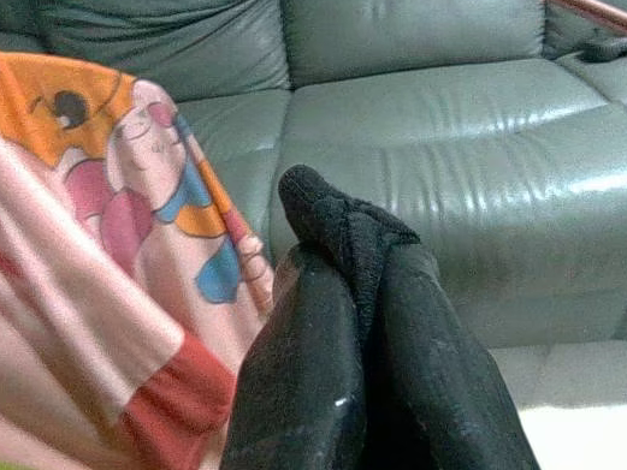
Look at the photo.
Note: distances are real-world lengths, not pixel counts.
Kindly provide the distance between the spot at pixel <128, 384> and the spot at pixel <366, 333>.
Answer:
approx 485 millimetres
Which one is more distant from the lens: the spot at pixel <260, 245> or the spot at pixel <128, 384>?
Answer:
Probably the spot at pixel <260, 245>.
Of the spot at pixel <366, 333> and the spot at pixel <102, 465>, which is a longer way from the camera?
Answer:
I'd go with the spot at pixel <102, 465>.
